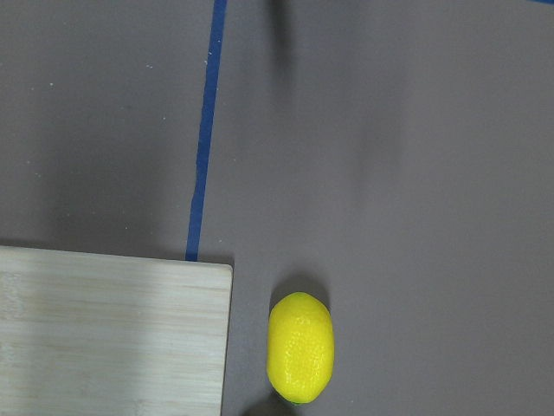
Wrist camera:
Q1. How much distance separates the camera from pixel <161, 187>? (Unit: meters)
A1. 0.329

Q2. depth from camera for pixel <209, 390>
(Unit: meters)
A2. 0.331

Q3. What distance separates pixel <276, 135> from the camera? (Unit: meters)
A3. 0.332

Q4. Please estimate how far pixel <215, 330> lies from pixel <161, 187>. (Unit: meters)
A4. 0.125

Q5. Estimate the camera's range to pixel <517, 228>. (Unit: meters)
A5. 0.352

Q6. Given 0.49 m, is pixel <284, 103> nearer the camera than that?
A6. yep

